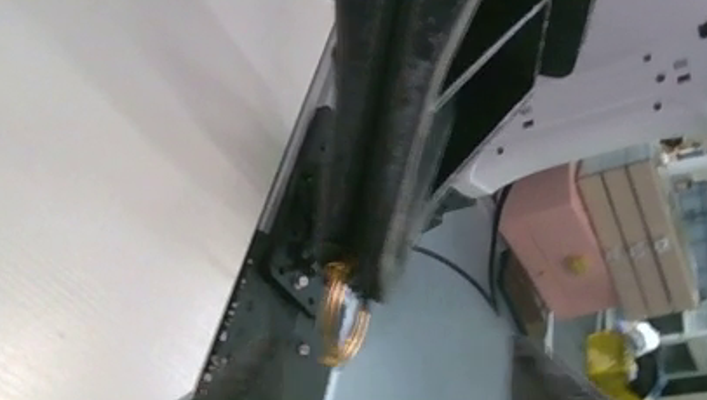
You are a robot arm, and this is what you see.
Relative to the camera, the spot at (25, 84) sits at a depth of forty-five centimetres.
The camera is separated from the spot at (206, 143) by fifty-seven centimetres.
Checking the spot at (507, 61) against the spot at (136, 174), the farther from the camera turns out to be the spot at (136, 174).
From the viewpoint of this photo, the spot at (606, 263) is one hundred two centimetres away.
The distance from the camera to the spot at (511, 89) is eighteen centimetres.
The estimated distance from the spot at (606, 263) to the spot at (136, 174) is seventy-two centimetres.
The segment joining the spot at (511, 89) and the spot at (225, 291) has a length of forty centimetres.
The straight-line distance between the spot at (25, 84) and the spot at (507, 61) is thirty-five centimetres.
